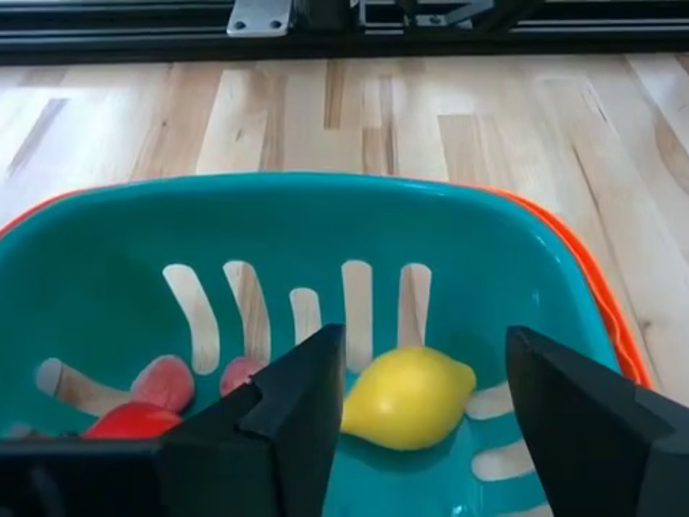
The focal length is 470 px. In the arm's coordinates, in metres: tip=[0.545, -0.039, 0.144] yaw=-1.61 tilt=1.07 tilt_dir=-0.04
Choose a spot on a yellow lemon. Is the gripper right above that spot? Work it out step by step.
Yellow lemon: pixel (406, 398)
Going straight down, the gripper lands at: (406, 493)
Error right in the image ≈ -0.001 m
Error up in the image ≈ 0.025 m
Image right, in the arm's axes = (cos(yaw), sin(yaw)) = (cos(-1.61), sin(-1.61)) = (-0.039, -0.999)
Image up, in the arm's axes = (-sin(yaw), cos(yaw)) = (0.999, -0.039)
Move = error right × image right + error up × image up = -0.001 × (-0.039, -0.999) + 0.025 × (0.999, -0.039) = (0.025, 0.000) m
Goal = tip + move = (0.545, -0.039) + (0.025, 0.000) = (0.570, -0.039) m
Length of the move = √(0.025² + 0.000²) = 0.025 m
Lined up (within 0.02 m)? 0.025 ≥ 0.02, so no
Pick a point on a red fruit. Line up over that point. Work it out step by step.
Red fruit: pixel (137, 421)
Going straight down, the gripper lands at: (406, 493)
Error right in the image ≈ -0.103 m
Error up in the image ≈ 0.012 m
Image right, in the arm's axes = (cos(yaw), sin(yaw)) = (cos(-1.61), sin(-1.61)) = (-0.039, -0.999)
Image up, in the arm's axes = (-sin(yaw), cos(yaw)) = (0.999, -0.039)
Move = error right × image right + error up × image up = -0.103 × (-0.039, -0.999) + 0.012 × (0.999, -0.039) = (0.016, 0.102) m
Goal = tip + move = (0.545, -0.039) + (0.016, 0.102) = (0.561, 0.063) m
Length of the move = √(0.016² + 0.102²) = 0.103 m
Lined up already (within 0.02 m)? 0.103 ≥ 0.02, so no
